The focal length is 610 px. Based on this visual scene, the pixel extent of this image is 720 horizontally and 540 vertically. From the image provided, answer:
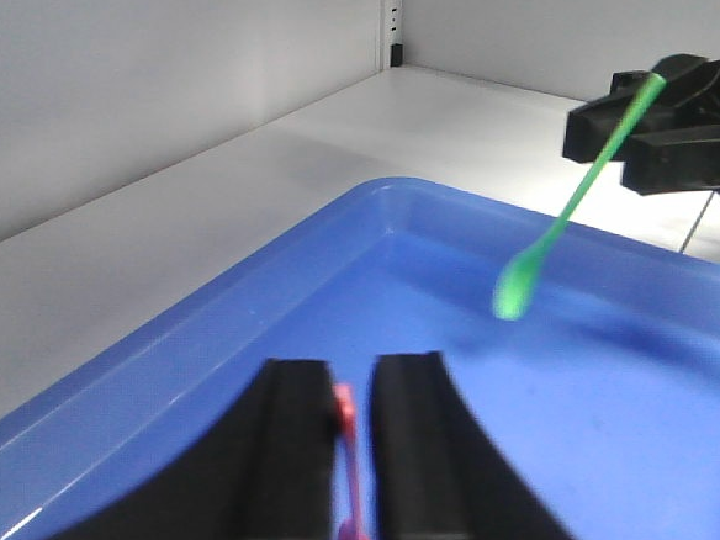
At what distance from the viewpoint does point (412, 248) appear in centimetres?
37.9

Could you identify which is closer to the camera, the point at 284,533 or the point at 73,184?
the point at 284,533

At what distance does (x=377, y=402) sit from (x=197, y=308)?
215 mm

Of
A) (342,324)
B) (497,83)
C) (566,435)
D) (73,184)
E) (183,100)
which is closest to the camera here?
(566,435)

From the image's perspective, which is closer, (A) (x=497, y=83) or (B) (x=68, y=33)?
(B) (x=68, y=33)

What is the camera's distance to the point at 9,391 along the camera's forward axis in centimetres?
29.3

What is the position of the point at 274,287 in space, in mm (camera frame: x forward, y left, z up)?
(327, 46, -10)

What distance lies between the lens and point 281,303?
33.1 cm

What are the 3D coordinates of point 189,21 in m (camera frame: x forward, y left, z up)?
(0.464, 0.133, 0.193)

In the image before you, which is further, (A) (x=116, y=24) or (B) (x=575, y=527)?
(A) (x=116, y=24)

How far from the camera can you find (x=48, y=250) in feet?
1.292

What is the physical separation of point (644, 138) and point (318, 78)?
1.429 ft

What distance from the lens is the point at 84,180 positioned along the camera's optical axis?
442 millimetres

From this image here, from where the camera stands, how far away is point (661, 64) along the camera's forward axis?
0.867 feet

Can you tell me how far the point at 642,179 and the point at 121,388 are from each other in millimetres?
227

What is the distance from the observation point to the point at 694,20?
0.503 meters

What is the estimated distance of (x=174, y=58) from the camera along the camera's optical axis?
46.5 centimetres

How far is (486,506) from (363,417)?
20.4cm

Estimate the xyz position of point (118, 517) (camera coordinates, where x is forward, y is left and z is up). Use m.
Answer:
(0.065, 0.025, -0.026)

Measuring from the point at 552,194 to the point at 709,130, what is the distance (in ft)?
0.736

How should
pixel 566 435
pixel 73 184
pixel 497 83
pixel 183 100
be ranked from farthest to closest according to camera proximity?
pixel 497 83, pixel 183 100, pixel 73 184, pixel 566 435

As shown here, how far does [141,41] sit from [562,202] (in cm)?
32.8

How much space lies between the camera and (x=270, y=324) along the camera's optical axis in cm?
32.2
